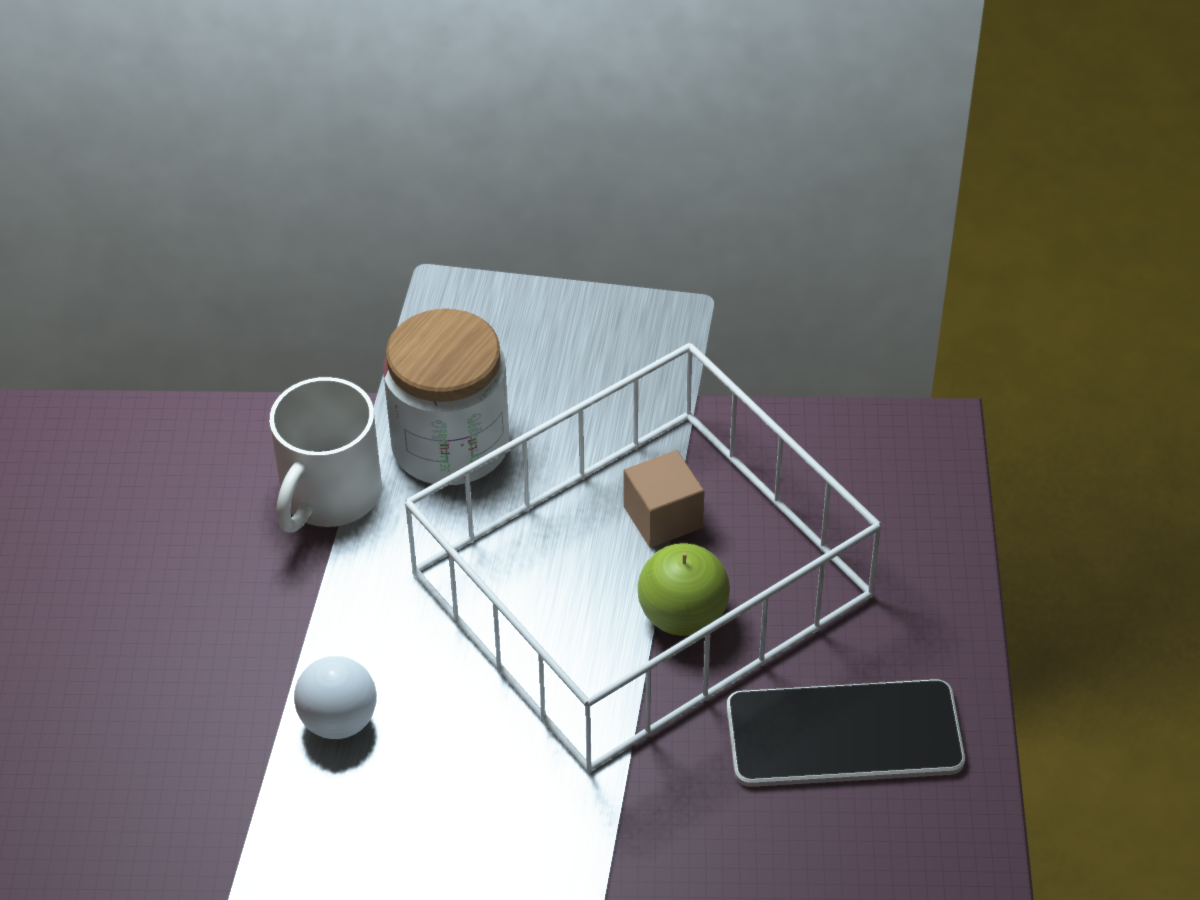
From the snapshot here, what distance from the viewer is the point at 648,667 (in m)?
1.690

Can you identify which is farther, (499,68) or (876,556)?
(499,68)

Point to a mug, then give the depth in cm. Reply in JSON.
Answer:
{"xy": [329, 474], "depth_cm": 183.1}

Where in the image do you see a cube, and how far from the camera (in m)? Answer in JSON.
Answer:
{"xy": [663, 498], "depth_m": 1.834}

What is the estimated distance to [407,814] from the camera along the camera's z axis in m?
1.713

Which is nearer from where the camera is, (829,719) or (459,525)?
(829,719)

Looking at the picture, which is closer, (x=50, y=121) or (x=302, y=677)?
(x=302, y=677)

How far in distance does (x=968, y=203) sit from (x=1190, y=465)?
519mm

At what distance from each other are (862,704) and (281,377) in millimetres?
835

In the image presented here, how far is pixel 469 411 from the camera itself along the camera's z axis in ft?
6.028

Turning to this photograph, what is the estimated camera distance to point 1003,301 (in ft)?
10.916

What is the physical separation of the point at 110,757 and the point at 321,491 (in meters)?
0.245

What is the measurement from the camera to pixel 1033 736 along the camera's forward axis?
288.2 centimetres

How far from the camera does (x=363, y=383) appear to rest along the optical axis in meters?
2.404

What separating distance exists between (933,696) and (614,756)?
0.225 m

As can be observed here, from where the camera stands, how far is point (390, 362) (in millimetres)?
1837

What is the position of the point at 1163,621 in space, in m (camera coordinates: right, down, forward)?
(0.658, 0.200, 2.986)

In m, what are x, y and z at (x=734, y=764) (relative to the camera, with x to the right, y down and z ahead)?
(0.091, 0.213, 1.732)

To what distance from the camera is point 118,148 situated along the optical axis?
218.4cm
